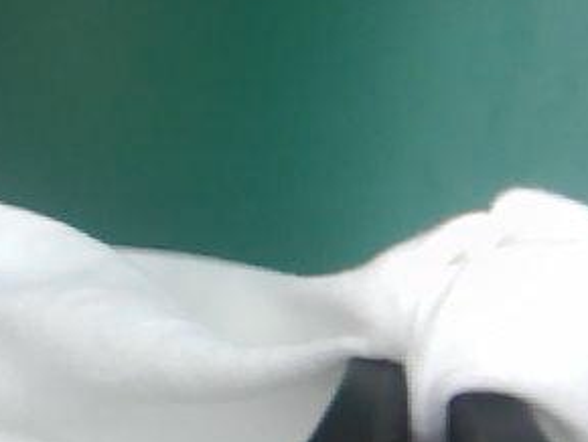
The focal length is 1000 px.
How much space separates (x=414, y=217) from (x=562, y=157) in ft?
0.217

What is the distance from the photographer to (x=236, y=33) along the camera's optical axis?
0.462m

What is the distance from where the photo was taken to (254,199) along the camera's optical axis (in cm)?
43.6

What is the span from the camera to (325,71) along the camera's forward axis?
1.457ft

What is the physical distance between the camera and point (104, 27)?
18.98 inches

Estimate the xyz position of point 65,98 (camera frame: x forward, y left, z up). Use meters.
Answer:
(0.476, 0.104, 0.057)

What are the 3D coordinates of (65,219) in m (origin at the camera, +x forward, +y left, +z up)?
(0.457, 0.099, 0.001)

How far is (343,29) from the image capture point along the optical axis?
44.8cm

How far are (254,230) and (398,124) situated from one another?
0.076 metres

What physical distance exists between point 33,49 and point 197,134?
0.098m

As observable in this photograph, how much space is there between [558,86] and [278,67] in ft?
0.411

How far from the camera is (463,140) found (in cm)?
41.6

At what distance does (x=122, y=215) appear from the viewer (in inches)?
17.72

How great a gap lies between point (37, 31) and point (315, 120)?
0.148 meters

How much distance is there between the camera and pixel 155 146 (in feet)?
1.496

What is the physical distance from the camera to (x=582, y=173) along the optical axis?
0.398m

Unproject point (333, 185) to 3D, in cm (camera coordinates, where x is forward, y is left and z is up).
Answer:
(42.7, -1.7, 1.5)
